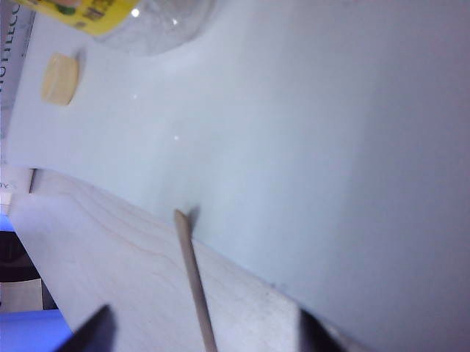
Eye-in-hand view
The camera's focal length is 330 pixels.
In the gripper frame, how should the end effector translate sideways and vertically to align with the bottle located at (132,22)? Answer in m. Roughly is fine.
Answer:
left by 0.03 m, up by 0.07 m
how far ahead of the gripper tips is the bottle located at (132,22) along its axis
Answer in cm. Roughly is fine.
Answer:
6 cm
